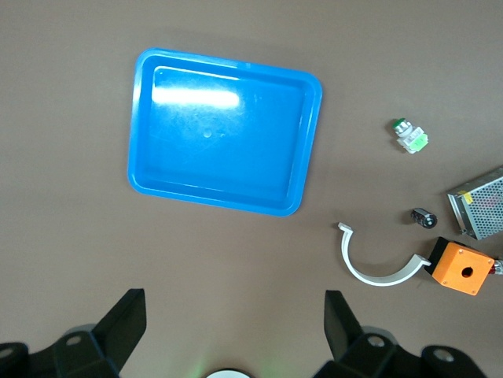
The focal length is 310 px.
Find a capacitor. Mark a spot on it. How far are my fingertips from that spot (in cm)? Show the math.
Where the fingertips would meet: at (234, 307), depth ≈ 16.4 cm
Capacitor: at (425, 218), depth ≈ 55.9 cm
Forward = object depth − fingertip depth = 55.9 − 16.4 = 39.5 cm
Right of the fingertips ≈ 32.7 cm
Down from the fingertips ≈ -1.4 cm
Total distance = √(forward² + right² + down²) = √(39.5² + 32.7² + (-1.4)²) = 51.3 cm
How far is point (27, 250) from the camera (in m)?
0.645
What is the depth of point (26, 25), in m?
0.551
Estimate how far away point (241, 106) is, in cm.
57.0
